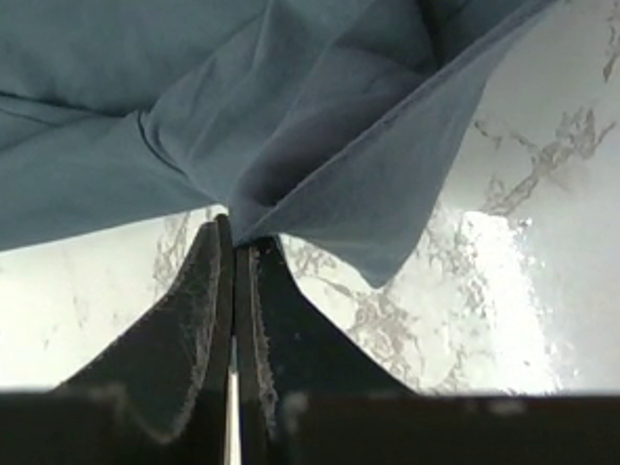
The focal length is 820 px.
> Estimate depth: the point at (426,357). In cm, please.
Around 27.8 centimetres.
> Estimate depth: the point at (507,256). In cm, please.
Around 25.7 centimetres.
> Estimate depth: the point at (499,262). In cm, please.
Around 25.9 centimetres.
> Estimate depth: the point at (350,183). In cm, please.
Around 16.2 centimetres.
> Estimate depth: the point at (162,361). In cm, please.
Around 8.7 centimetres.
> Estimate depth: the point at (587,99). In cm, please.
Around 23.5 centimetres.
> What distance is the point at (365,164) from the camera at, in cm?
Around 16.6 centimetres.
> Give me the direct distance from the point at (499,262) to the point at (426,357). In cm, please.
Around 4.2 centimetres.
